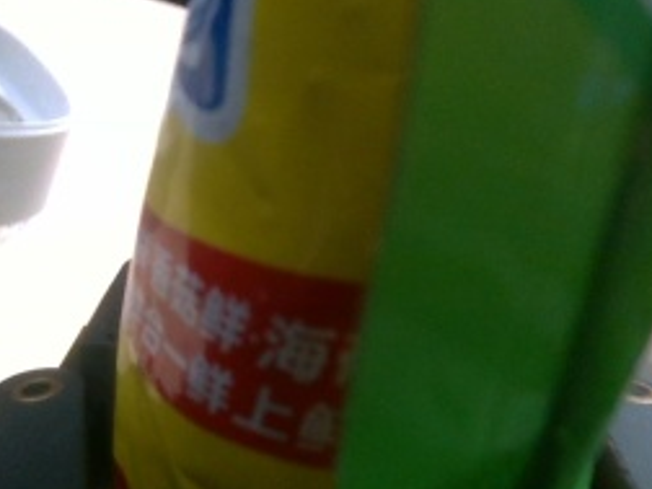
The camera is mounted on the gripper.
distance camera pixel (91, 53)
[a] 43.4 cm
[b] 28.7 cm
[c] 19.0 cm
a
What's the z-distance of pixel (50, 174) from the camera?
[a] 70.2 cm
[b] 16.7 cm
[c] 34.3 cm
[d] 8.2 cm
b
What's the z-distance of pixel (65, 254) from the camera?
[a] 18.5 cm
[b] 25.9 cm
b
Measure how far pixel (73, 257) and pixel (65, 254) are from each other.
0.4 cm
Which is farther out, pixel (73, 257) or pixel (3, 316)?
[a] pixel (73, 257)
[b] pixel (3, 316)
a
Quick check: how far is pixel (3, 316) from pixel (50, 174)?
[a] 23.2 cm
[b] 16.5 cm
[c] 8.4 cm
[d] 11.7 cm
c
